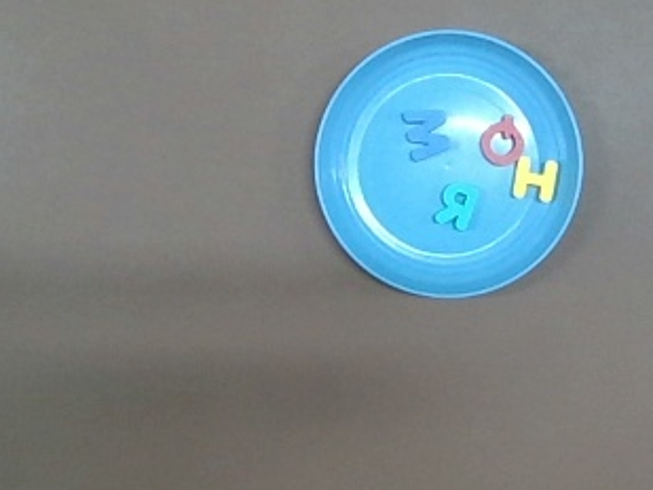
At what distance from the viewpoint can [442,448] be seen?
64.1 cm

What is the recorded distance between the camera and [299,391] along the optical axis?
2.143ft

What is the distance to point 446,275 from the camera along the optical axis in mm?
612

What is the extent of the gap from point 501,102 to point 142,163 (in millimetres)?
282

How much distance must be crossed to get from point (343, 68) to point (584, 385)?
30.7cm

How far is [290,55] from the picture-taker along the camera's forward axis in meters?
0.629

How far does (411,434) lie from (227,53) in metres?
0.329

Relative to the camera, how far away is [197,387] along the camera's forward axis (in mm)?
664

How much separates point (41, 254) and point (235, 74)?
21.2 centimetres

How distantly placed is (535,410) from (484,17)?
0.305 meters

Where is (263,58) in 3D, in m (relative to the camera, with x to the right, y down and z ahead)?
(-0.048, -0.144, 0.632)

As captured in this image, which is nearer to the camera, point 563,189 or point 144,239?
point 563,189

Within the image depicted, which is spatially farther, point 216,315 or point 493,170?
point 216,315

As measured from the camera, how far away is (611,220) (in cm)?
60.6

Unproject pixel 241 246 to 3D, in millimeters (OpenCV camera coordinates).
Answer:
(-65, 1, 648)

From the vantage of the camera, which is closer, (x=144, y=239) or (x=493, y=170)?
(x=493, y=170)

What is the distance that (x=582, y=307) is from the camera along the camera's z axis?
616mm

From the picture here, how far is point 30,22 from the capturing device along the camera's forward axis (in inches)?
25.76

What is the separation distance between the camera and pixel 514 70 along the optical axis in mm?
594

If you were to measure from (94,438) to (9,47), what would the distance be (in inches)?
12.49

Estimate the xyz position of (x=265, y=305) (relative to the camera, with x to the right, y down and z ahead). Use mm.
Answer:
(-47, 47, 650)
